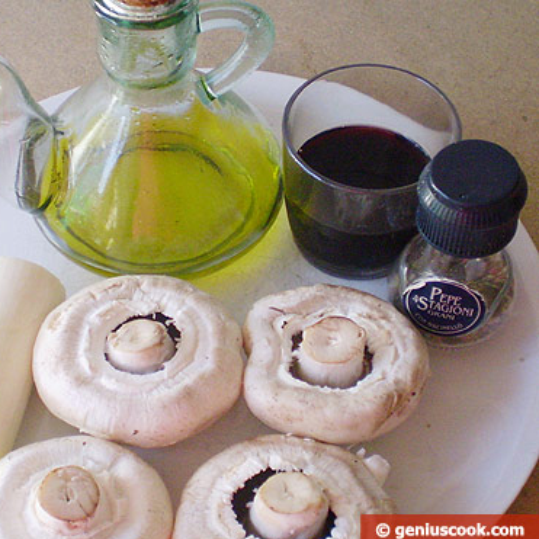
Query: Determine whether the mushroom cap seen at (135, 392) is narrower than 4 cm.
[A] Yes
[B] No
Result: [B] No
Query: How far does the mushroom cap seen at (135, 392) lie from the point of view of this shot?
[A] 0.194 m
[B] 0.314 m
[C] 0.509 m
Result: [C] 0.509 m
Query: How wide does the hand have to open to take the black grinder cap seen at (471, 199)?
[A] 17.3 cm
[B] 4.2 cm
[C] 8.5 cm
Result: [B] 4.2 cm
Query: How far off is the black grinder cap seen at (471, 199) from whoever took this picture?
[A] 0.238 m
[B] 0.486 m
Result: [B] 0.486 m
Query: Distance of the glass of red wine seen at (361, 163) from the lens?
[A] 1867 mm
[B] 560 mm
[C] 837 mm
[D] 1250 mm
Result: [B] 560 mm
